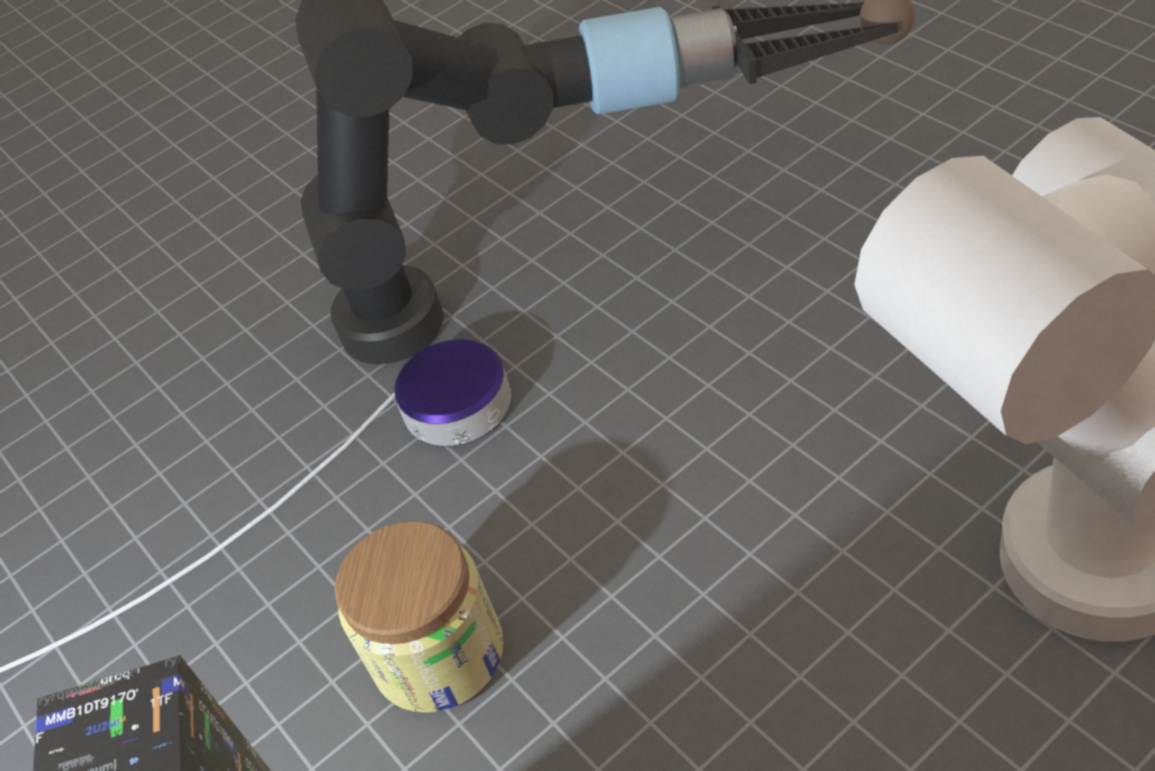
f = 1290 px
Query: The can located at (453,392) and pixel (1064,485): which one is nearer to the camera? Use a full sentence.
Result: Of the can located at (453,392) and pixel (1064,485), the shallower in depth is pixel (1064,485).
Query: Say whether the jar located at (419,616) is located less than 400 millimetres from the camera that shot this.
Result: Nope
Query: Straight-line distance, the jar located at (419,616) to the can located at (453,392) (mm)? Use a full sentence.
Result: The direct distance between the jar located at (419,616) and the can located at (453,392) works out to 240 millimetres.
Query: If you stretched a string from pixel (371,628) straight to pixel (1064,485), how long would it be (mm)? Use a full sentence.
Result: Pixel (371,628) and pixel (1064,485) sit about 408 millimetres from each other.
